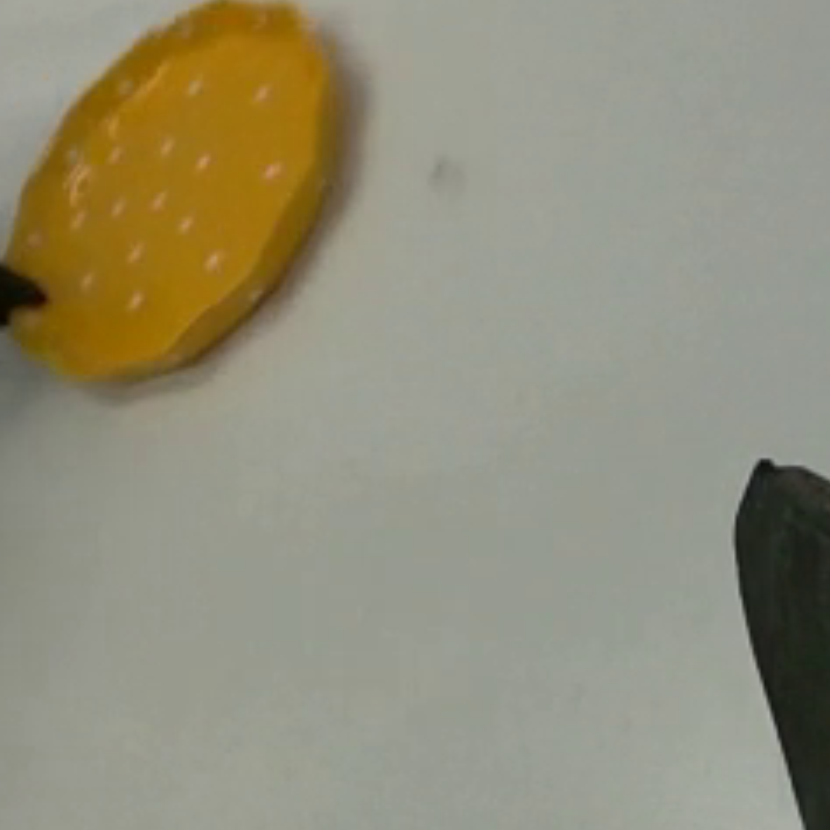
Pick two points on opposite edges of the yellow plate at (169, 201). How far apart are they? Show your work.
Physical size ≈ 19.0 cm
Opposite edges: (58, 370), (296, 12)
Size in pixels = √((296 - 58)² + (370 - 12)²) = 430 px
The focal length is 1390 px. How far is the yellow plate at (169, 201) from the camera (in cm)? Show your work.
Depth = focal length × physical size / size in pixels = 1390 × 19.0 / 430 = 61.4 cm
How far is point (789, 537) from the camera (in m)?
0.130
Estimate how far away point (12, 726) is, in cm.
54.3
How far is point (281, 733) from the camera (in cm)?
45.7
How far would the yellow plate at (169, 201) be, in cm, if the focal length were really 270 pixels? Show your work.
Depth = focal length × physical size / size in pixels = 270 × 19.0 / 430 = 11.9 cm
